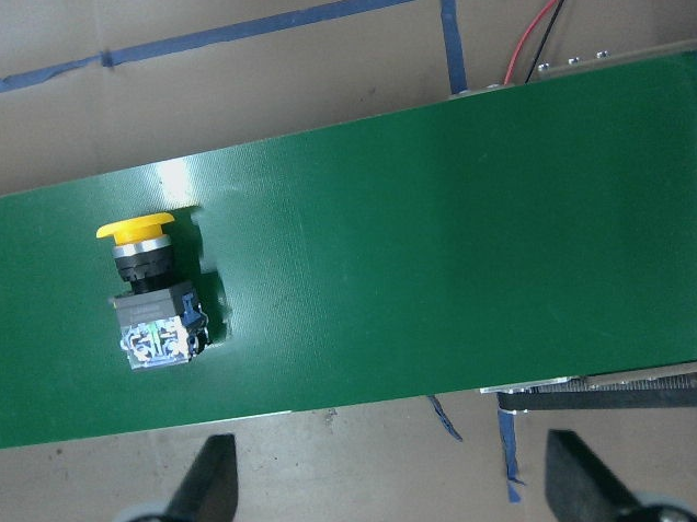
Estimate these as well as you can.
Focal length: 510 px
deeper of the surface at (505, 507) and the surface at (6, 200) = The surface at (505, 507).
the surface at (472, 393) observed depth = 34.1cm.
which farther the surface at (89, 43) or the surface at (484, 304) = The surface at (89, 43).
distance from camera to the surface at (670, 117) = 24.7cm.
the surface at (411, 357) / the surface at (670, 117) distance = 17.5cm.
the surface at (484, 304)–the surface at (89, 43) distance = 32.2cm.
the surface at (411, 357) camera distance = 27.2cm.
